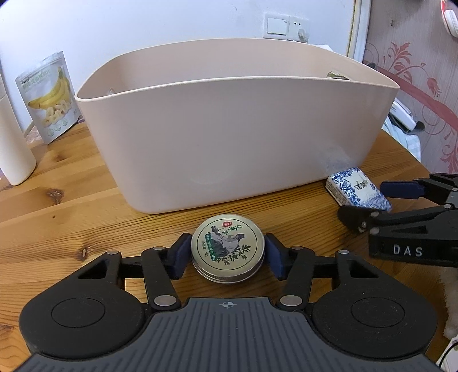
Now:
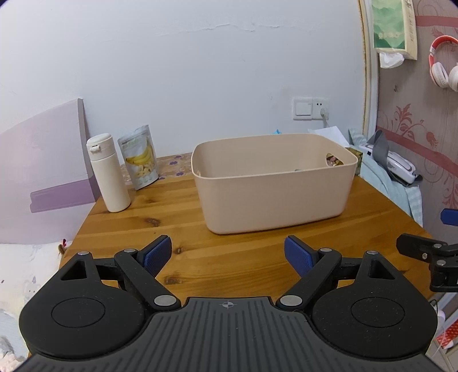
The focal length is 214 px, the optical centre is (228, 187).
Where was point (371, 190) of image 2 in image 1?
[380, 132]
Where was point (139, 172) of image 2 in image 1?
[48, 118]
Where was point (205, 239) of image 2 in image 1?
[128, 224]
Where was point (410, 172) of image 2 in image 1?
[411, 117]
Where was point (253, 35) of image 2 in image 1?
out of view
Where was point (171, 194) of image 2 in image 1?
[87, 142]
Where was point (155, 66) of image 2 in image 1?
out of view
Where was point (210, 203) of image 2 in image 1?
[115, 157]
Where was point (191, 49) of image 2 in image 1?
out of view
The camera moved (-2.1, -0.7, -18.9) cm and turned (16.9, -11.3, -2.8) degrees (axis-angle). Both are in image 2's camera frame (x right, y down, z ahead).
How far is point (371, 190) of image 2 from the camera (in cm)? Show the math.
Same point in image 1: (380, 132)
Lens distortion: too large to triangulate
Depth: about 45.2 cm
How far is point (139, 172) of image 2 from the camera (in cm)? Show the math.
Same point in image 1: (48, 118)
Lens distortion: too large to triangulate
Depth: about 54.2 cm
